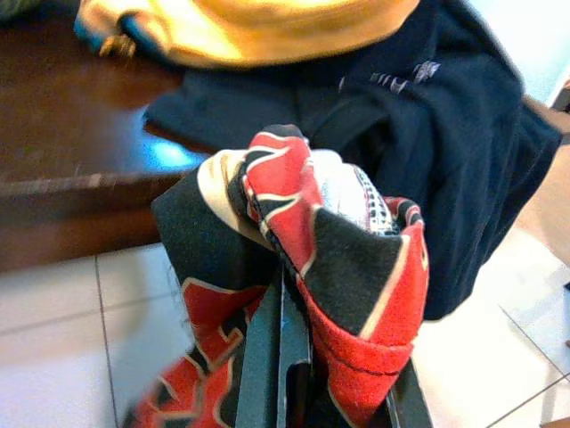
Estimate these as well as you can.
**Give me the direct distance from pixel [373, 287] to the navy garment at [419, 71]. (Unit: metres) Return JSON.**
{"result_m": 0.237}

**dist pixel [492, 348] to pixel [351, 212] in metres? Return JSON.**
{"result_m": 1.125}

**Tell me the distance from the viewpoint to pixel [373, 287]. (Unit: metres) Return JSON.**
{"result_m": 0.063}

**The navy garment at [419, 71] — depth in metres? Return JSON.**
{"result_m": 0.256}

**Pixel [497, 374] is how far from pixel [225, 45] in metres? Return JSON.**
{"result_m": 1.058}

**What depth would a depth sensor at the camera report for pixel [193, 242] in metres? Return JSON.**
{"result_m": 0.108}

**So how far is pixel [415, 84] from pixel [193, 242] in metres? Return JSON.**
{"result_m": 0.207}

